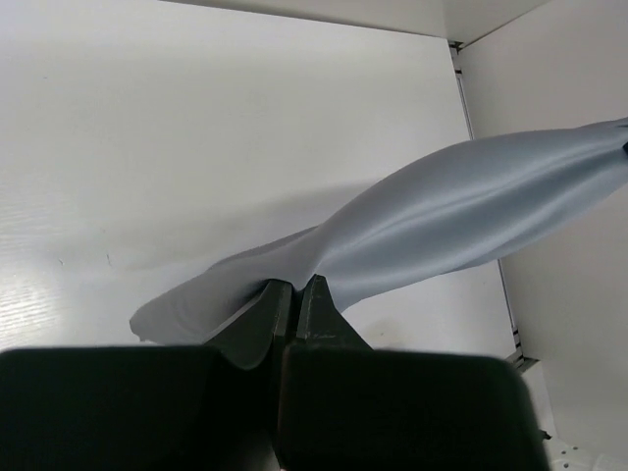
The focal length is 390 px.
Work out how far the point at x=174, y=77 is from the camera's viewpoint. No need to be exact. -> 493 mm.
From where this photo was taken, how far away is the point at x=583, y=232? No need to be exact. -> 757 mm.
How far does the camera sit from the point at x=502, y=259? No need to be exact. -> 902 mm.
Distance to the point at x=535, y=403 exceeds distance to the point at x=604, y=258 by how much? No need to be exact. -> 111 mm.
